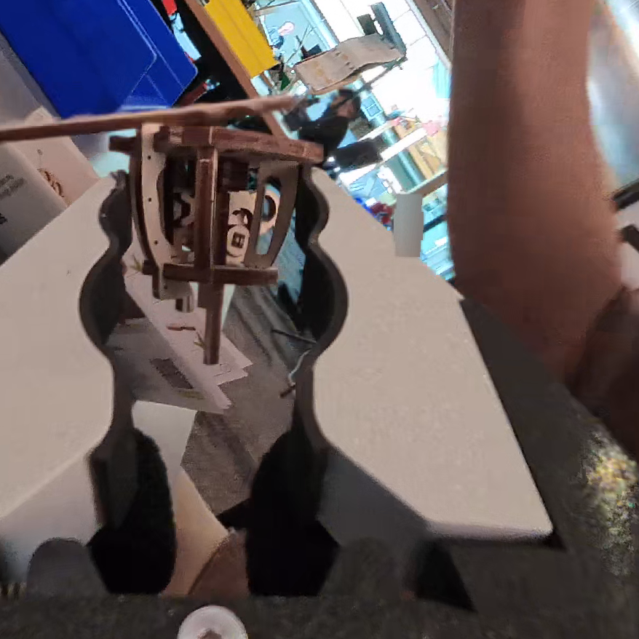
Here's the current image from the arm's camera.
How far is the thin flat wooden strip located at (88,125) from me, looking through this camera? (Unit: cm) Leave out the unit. 13.7
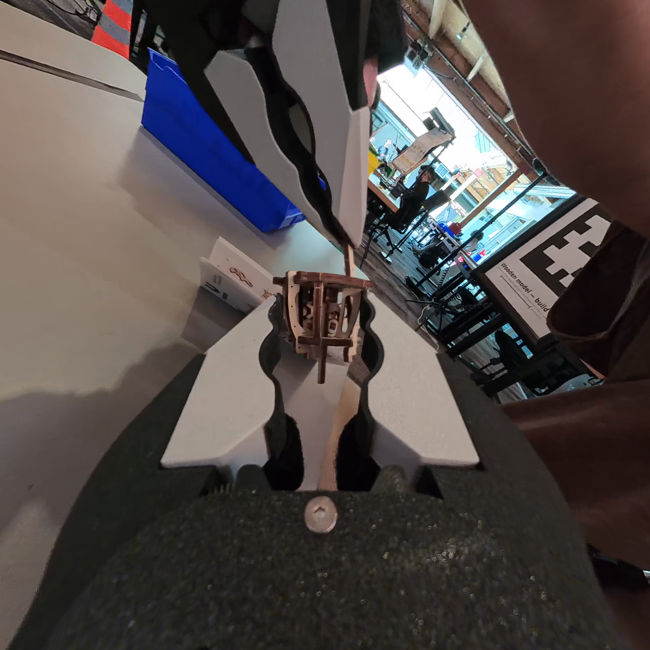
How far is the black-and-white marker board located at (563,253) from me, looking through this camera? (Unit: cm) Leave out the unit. 52.2
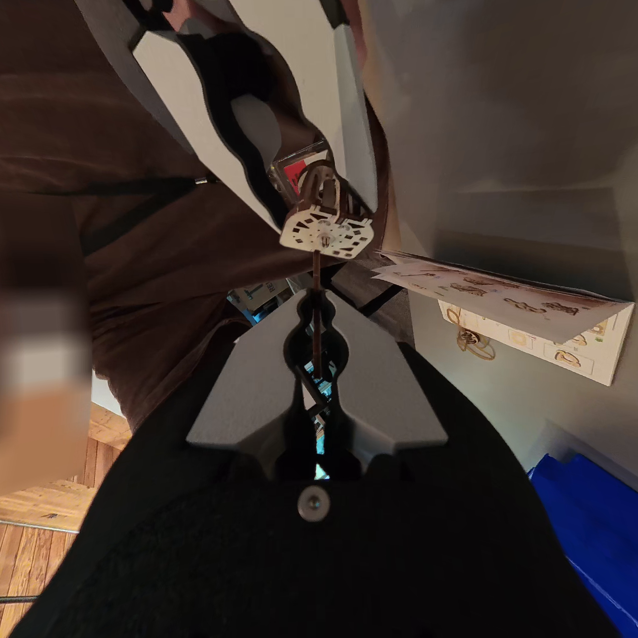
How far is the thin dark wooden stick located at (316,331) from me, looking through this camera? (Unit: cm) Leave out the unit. 12.8
